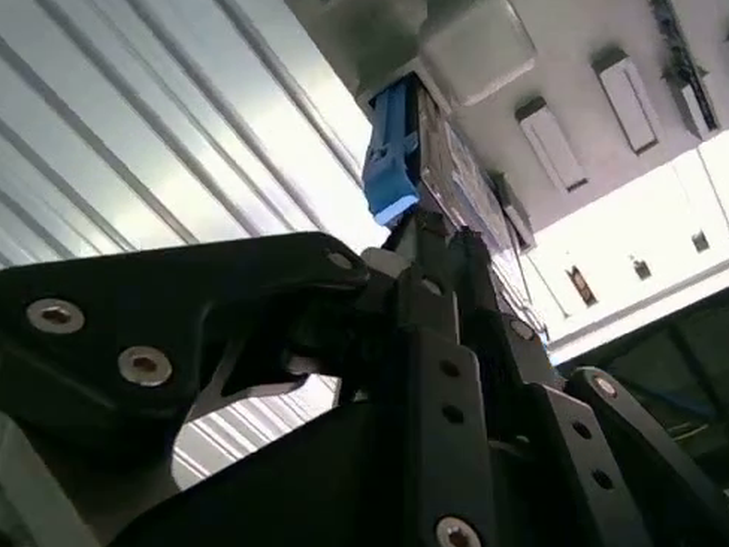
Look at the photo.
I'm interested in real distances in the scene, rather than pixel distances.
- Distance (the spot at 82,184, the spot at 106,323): 34.7 centimeters
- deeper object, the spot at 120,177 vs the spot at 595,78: The spot at 120,177
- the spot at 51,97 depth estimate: 35.5 centimeters
